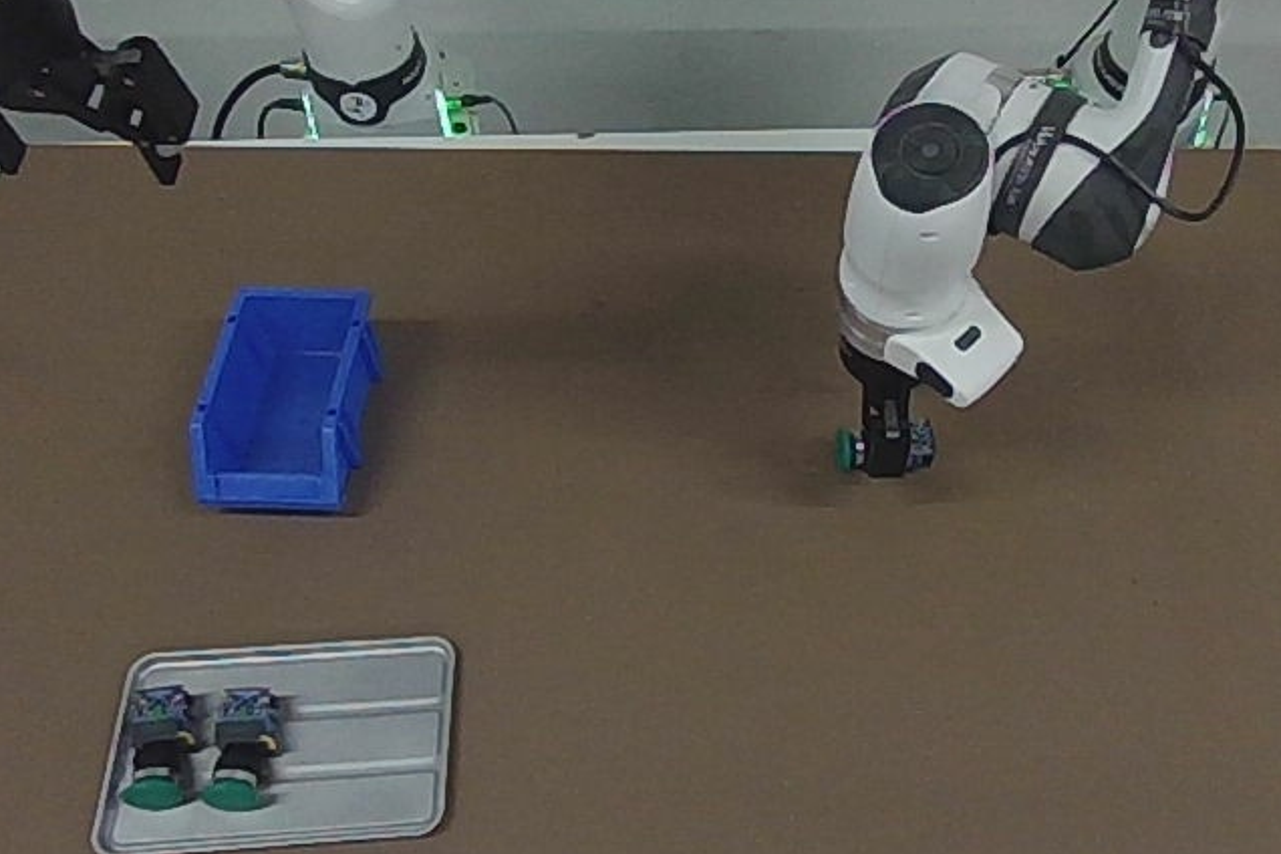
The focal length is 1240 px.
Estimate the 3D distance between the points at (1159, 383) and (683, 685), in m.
0.492
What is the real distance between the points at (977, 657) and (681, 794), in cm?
24.3
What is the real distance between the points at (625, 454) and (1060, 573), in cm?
36.5
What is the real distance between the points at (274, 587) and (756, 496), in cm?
38.2
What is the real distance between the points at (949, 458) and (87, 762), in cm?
68.5
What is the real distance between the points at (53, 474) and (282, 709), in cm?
31.0
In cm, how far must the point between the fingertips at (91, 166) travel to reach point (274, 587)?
36.5
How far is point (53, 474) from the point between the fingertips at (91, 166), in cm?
39.3
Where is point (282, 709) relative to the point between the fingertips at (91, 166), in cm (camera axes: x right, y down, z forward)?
5.1, 36.1, 16.2
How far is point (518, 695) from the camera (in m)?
0.910
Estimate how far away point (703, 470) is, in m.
1.025
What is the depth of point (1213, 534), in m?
0.996
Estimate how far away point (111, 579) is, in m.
0.960
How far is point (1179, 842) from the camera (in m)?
0.857
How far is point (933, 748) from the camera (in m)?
0.895
